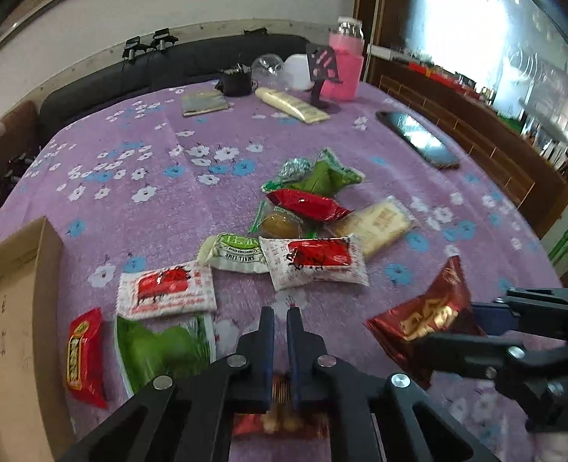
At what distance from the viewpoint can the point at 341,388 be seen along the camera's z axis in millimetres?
60

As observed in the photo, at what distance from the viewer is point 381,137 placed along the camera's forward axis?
0.317 meters

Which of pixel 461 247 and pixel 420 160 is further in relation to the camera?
pixel 420 160

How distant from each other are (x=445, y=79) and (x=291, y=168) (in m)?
0.947

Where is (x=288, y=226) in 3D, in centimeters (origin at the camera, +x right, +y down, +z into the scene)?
(0.3, -0.3, 17.2)

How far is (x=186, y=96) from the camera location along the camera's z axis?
0.404 metres

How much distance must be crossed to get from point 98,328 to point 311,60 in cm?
45.2

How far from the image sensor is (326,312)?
14.4cm

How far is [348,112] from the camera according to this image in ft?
1.243

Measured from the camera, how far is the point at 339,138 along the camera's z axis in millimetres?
302

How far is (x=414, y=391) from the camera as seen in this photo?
0.054 metres

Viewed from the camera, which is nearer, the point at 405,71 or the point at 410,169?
the point at 410,169

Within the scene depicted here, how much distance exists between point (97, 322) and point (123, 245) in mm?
73

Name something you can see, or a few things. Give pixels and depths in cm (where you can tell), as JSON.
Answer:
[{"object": "small red wrapper", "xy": [277, 419], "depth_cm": 9.3}, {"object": "long beige biscuit pack", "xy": [374, 224], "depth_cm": 18.6}, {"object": "cardboard box", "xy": [14, 279]}, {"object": "phone", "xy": [417, 139], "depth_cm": 31.6}, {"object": "narrow red packet", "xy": [83, 356]}, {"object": "purple flowered tablecloth", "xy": [134, 201], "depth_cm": 20.1}]

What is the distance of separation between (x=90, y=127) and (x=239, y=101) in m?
0.342

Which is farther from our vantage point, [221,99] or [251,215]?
[221,99]

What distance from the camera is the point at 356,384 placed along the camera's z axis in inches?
2.40

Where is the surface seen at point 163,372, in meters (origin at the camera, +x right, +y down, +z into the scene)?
(-0.057, 0.065, 0.087)
